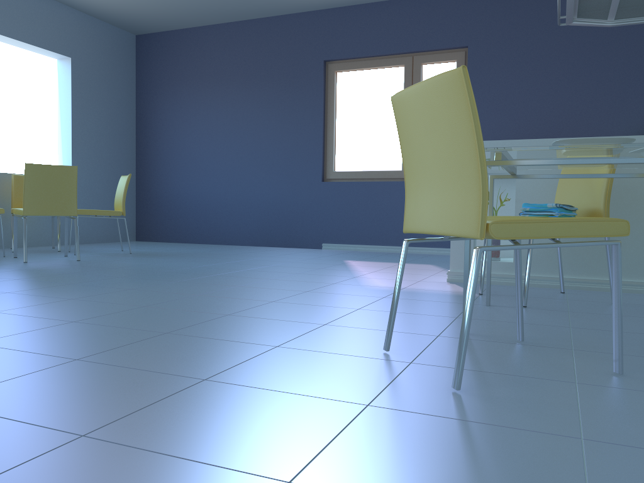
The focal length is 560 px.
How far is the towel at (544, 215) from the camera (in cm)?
255.5
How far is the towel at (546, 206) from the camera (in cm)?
254.9
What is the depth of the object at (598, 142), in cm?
171.1
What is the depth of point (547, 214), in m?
2.537
